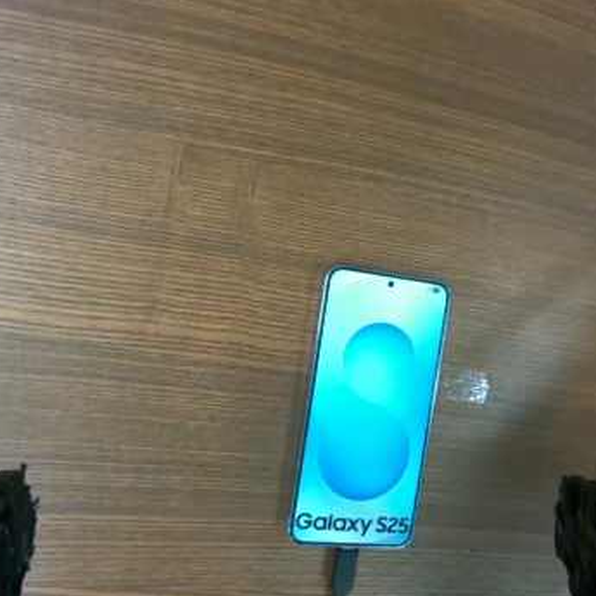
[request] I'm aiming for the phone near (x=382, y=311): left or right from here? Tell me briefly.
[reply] Confirmed: right.
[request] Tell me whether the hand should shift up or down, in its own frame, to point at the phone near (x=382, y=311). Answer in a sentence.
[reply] Go down.
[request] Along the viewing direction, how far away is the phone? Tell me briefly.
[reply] Around 11.6 in.
